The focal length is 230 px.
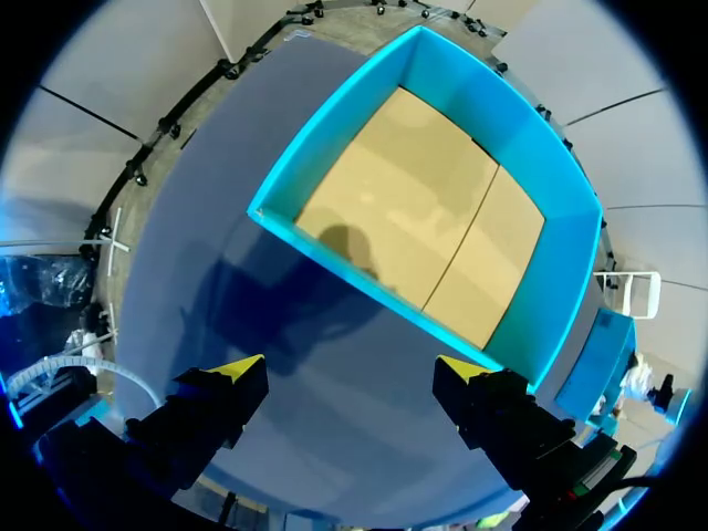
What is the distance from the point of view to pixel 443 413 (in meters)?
0.345

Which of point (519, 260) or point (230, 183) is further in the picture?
point (519, 260)

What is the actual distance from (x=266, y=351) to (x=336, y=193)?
9.53 inches

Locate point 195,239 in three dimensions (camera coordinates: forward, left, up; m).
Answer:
(0.286, 0.230, 0.046)

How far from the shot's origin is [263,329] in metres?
0.306

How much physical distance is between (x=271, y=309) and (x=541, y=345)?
0.378 metres

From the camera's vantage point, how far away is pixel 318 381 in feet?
1.047

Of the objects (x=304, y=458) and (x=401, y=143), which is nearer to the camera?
(x=401, y=143)

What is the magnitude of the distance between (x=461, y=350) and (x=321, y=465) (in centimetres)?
37.9

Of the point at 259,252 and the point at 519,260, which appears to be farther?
the point at 519,260

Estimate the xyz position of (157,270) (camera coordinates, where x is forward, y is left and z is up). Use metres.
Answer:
(0.283, 0.316, 0.001)

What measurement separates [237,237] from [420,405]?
15.37 inches

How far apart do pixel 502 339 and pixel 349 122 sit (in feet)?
1.239

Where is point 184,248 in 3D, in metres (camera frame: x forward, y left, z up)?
(0.285, 0.252, 0.034)

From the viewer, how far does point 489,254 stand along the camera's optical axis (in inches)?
12.59

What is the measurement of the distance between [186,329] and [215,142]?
295mm

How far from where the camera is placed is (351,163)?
0.953 ft

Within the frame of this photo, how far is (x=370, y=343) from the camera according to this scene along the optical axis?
32.0 cm

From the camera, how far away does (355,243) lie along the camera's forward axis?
0.992ft

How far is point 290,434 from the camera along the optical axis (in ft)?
1.067

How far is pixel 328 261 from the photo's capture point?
0.165 meters
